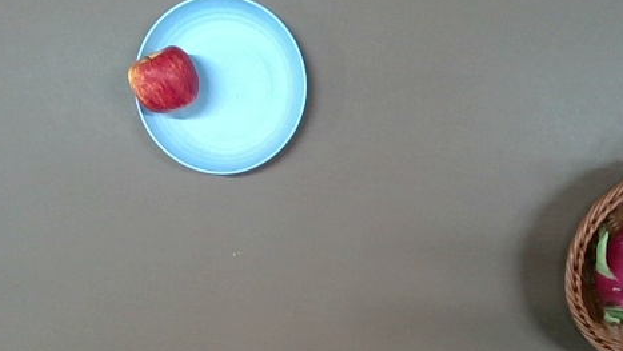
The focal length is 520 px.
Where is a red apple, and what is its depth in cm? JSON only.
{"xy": [163, 78], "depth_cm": 54.6}
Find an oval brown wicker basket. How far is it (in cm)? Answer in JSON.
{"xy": [616, 208], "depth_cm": 57.3}
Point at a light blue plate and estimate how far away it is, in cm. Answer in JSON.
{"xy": [246, 114], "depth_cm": 60.9}
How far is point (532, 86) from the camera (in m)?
0.602
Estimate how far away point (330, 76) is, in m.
0.606
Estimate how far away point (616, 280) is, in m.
0.547
